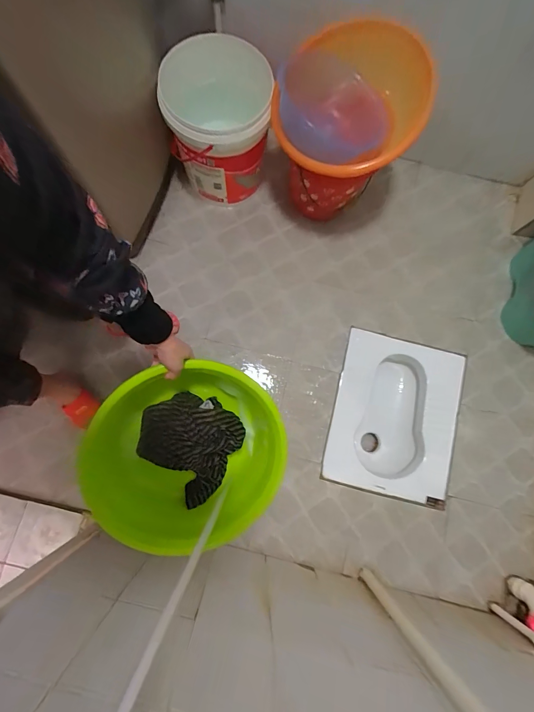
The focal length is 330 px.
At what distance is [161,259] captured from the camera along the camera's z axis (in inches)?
45.71

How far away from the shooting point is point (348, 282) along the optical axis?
3.868 feet

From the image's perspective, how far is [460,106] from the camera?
1138 millimetres

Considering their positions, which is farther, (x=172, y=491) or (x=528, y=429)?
(x=528, y=429)

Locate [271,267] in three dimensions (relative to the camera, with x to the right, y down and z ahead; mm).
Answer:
(16, -324, 1192)

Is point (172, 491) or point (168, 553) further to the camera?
point (172, 491)

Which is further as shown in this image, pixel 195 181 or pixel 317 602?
pixel 195 181

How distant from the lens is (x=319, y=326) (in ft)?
3.76

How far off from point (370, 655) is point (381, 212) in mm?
1295

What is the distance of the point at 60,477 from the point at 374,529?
1.01 meters

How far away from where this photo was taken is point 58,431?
1.07m

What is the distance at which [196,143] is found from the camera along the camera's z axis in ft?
3.03

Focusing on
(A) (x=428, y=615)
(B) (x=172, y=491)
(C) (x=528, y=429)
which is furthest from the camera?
(C) (x=528, y=429)

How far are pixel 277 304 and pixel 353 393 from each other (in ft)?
1.37

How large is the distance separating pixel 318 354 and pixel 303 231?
0.48m

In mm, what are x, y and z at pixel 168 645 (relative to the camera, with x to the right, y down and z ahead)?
(-164, 484, 544)

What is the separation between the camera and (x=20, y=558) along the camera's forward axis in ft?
3.12

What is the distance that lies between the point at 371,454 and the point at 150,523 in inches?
34.96

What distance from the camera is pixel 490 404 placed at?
114.5cm

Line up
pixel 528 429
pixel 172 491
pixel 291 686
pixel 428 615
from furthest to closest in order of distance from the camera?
pixel 528 429
pixel 428 615
pixel 172 491
pixel 291 686

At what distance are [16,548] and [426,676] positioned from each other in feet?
3.60

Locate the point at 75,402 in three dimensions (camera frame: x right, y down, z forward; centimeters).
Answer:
(-59.9, 14.6, 101.6)

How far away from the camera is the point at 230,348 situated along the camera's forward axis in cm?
113.2
